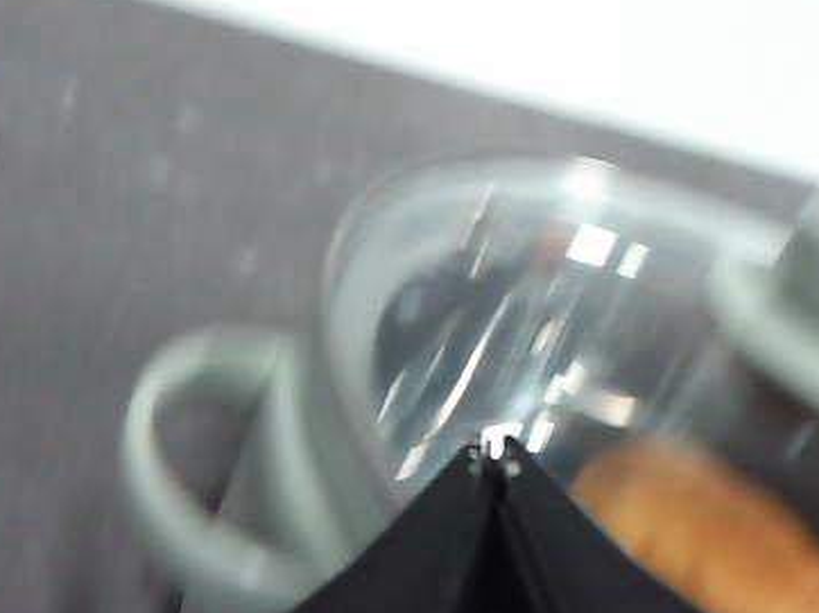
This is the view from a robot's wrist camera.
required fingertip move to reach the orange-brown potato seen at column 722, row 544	right 7 cm, down 11 cm, forward 13 cm
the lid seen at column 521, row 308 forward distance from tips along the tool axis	19 cm
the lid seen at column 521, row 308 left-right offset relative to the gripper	right 1 cm
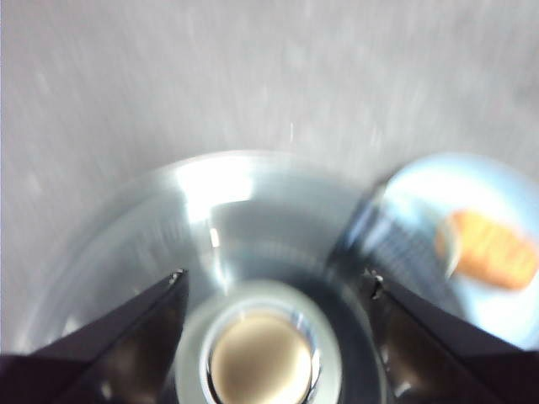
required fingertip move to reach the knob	left 1 cm, down 3 cm, back 0 cm
